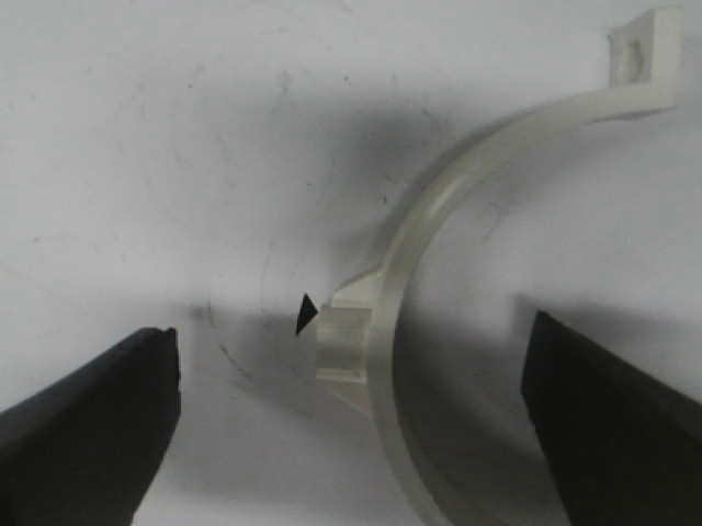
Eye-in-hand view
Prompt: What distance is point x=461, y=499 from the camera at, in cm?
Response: 13.3 cm

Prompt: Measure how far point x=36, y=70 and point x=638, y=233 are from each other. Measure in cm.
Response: 14.9 cm

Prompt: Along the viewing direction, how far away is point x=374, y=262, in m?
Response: 0.131 m

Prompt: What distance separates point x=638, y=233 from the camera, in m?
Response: 0.127 m

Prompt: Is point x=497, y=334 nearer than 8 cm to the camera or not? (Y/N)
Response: N

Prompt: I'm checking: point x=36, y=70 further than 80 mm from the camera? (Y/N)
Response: Y

